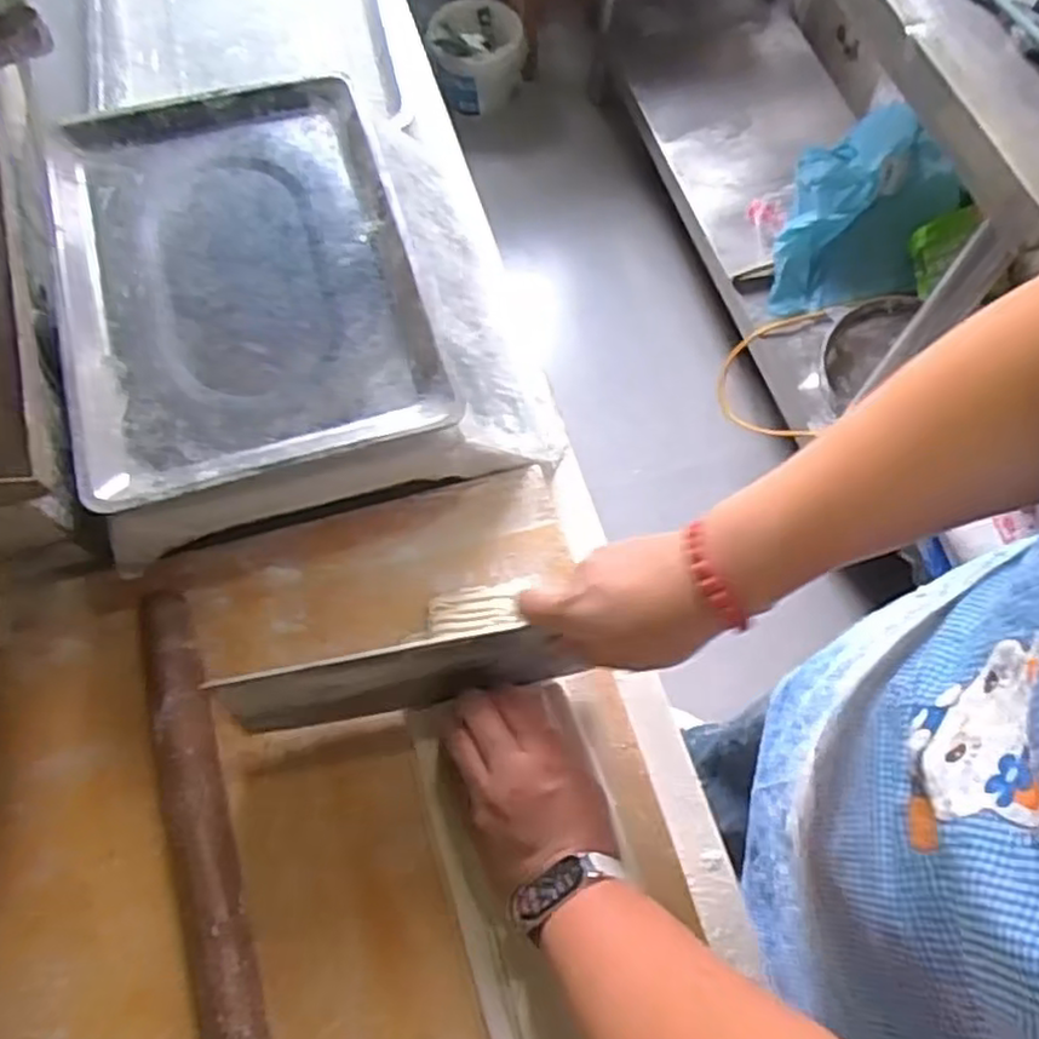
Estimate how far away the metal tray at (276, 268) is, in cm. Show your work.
Endpoints: (168, 101), (268, 470)
Real size ≈ 27.0 cm
Size in the image = √((268 − 168)² + (470 − 101)²) = 382 px
Focal length ≈ 810 px
Depth = focal length × real size ÷ size in the image = 810 × 27.0 ÷ 382 = 57.3 cm
